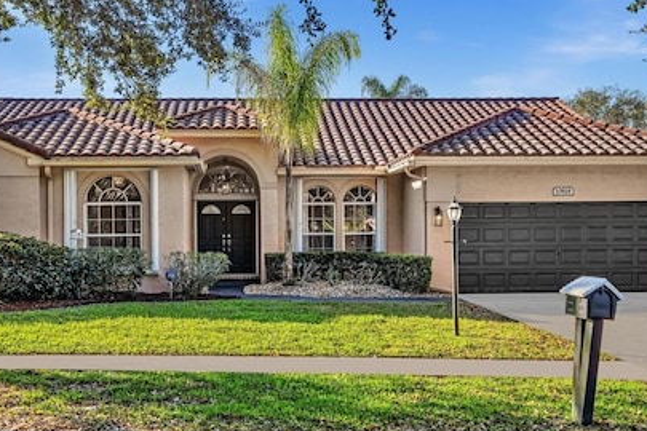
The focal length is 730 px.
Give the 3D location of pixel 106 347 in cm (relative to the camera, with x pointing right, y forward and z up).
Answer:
(-302, 993, -183)

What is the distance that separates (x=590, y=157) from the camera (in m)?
19.0

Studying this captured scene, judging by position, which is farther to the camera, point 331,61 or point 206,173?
point 206,173

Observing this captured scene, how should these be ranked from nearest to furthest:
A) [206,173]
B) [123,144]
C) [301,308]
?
[301,308]
[123,144]
[206,173]

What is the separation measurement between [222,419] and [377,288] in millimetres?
11928

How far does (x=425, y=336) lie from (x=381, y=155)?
1107 cm

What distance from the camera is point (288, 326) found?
12119 millimetres

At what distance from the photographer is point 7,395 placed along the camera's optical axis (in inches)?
285

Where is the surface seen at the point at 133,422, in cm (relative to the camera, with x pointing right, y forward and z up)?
(-170, 639, -185)

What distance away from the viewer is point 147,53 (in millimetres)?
9853

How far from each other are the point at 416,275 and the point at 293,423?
12111 mm

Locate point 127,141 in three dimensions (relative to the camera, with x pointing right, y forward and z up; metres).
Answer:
(-5.04, 18.59, 1.91)

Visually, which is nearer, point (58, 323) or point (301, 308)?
point (58, 323)

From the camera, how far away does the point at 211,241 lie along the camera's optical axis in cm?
2219

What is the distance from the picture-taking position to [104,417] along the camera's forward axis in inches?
256

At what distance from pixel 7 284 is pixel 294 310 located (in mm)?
6076

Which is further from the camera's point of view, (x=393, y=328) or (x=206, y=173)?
(x=206, y=173)

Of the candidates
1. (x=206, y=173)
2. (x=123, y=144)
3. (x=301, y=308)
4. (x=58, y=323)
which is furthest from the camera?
(x=206, y=173)

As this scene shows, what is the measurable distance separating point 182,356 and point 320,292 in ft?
27.5

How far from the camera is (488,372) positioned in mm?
8960

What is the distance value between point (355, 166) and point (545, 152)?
5075 mm

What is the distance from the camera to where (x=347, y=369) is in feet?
29.3

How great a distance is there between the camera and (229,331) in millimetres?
11536
